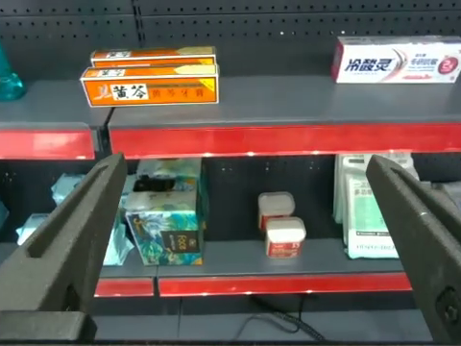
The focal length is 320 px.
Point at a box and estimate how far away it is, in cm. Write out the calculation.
Location: (376, 59)
Endpoints: (401, 37), (401, 83)
Apparent span = 83 - 37 = 46 px
Actual span ~ 6.6 cm
Distance = focal length * actual span / apparent span = 320 * 6.6 / 46 = 45.9 cm
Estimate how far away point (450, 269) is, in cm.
8.2
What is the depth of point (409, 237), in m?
0.100
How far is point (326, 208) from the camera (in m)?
0.825
